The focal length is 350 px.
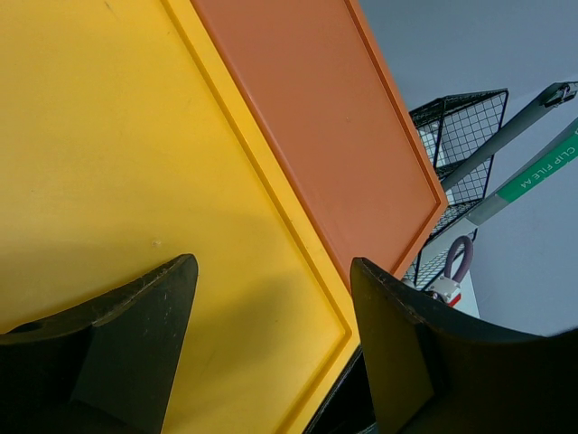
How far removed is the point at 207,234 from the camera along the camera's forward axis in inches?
5.99

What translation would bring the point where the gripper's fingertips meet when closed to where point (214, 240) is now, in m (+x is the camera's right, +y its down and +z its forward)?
(-0.025, -0.009, 0.004)

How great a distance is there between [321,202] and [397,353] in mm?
125

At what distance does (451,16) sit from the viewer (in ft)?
2.070

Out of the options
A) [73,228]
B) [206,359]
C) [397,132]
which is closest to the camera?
[73,228]

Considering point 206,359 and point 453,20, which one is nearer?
point 206,359

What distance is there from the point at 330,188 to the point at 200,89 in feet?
0.307

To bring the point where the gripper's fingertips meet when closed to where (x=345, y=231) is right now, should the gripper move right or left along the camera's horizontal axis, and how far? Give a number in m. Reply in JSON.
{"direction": "right", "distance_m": 0.042}

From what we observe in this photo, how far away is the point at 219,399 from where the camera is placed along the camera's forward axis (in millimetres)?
142

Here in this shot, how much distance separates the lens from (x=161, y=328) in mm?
111

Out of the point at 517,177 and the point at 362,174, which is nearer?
the point at 362,174

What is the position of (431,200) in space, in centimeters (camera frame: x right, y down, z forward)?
(12.3, -1.9, 29.7)

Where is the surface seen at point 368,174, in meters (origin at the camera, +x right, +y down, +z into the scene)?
(0.058, -0.034, 0.245)

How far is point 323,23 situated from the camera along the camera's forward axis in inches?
9.60

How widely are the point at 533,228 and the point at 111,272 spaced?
0.921 meters

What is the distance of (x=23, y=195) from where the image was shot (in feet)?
0.361

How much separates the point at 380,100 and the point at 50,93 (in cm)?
22.7

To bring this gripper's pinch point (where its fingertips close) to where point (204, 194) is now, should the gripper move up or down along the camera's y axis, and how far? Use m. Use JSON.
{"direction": "up", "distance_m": 0.029}

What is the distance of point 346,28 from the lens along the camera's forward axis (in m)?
0.262

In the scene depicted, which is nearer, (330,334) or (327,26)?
(330,334)

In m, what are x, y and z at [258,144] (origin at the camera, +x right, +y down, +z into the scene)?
(-0.014, -0.040, 0.179)

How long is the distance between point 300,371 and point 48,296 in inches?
4.52

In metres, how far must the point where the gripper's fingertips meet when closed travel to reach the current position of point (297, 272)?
0.037

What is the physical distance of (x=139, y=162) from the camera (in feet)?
0.454

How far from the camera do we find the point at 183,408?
0.431 feet

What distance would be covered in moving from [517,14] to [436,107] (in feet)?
1.219

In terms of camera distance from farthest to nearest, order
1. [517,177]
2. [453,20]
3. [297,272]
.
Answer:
[453,20] → [517,177] → [297,272]
